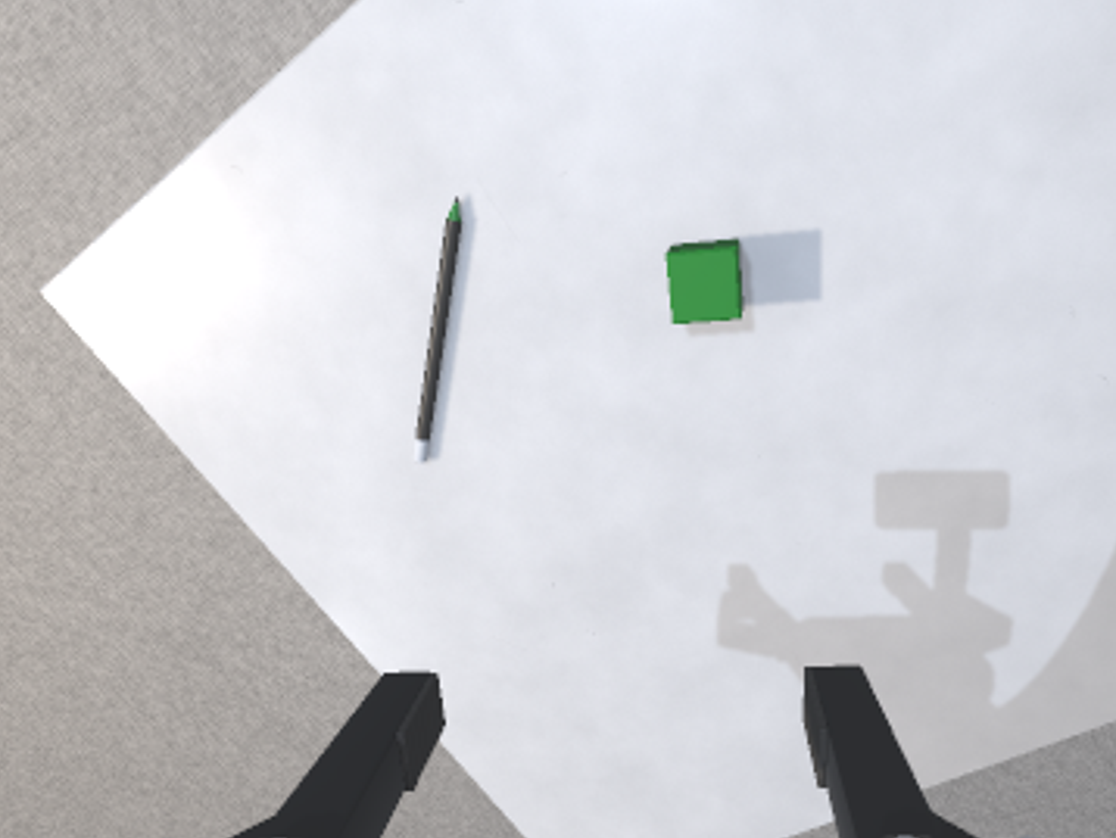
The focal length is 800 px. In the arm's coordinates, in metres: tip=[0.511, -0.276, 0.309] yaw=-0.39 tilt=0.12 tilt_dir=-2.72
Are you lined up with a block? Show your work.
Block: at (706, 281)
Spot straight below the gripper: (712, 335)
Offset right in the image ≈ 0.000 m
Offset up in the image ≈ 0.032 m
Image right, in the arm's axes = (cos(yaw), sin(yaw)) = (cos(-0.39), sin(-0.39)) = (0.925, -0.380)
Image up, in the arm's axes = (-sin(yaw), cos(yaw)) = (0.380, 0.925)
Move = offset right * image right + offset up * image up = 0.000 * (0.925, -0.380) + 0.032 * (0.380, 0.925) = (0.012, 0.030) m
Target = tip + move = (0.511, -0.276) + (0.012, 0.030) = (0.523, -0.246) m
Distance to move = sqrt(0.012^2 + 0.030^2) = 0.032 m
Lined up (within 0.02 m)? 0.032 >= 0.02, so no
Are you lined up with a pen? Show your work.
Pen: at (437, 331)
Spot straight below the gripper: (712, 335)
Offset right in the image ≈ -0.144 m
Offset up in the image ≈ 0.006 m
Image right, in the arm's axes = (cos(yaw), sin(yaw)) = (cos(-0.39), sin(-0.39)) = (0.925, -0.380)
Image up, in the arm's axes = (-sin(yaw), cos(yaw)) = (0.380, 0.925)
Move = offset right * image right + offset up * image up = -0.144 * (0.925, -0.380) + 0.006 * (0.380, 0.925) = (-0.131, 0.060) m
Target = tip + move = (0.511, -0.276) + (-0.131, 0.060) = (0.380, -0.216) m
Distance to move = sqrt((-0.131)^2 + 0.060^2) = 0.144 m
Lined up (within 0.02 m)? 0.144 >= 0.02, so no
